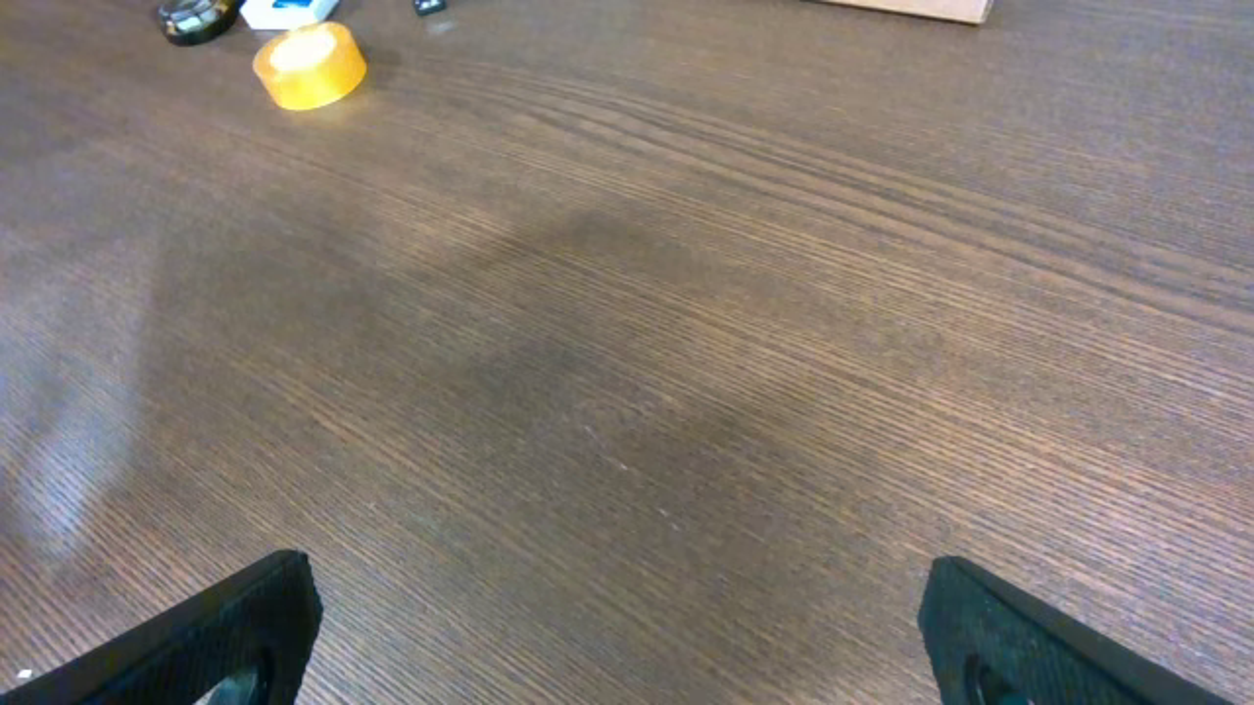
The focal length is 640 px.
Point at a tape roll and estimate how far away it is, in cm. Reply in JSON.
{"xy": [310, 63], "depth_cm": 33.9}
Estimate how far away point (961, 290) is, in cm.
22.8
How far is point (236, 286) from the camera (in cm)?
28.1
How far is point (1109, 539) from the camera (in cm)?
17.6
